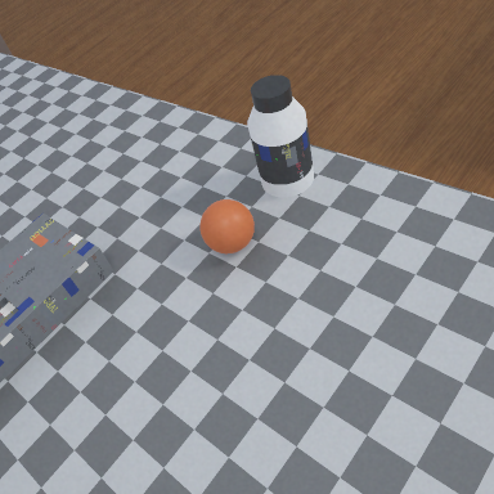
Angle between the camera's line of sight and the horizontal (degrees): 48
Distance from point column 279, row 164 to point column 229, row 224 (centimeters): 7.0
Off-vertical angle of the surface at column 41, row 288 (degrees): 90
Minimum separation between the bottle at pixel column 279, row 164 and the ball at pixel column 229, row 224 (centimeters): 3.9
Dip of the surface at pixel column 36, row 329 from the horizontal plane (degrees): 90
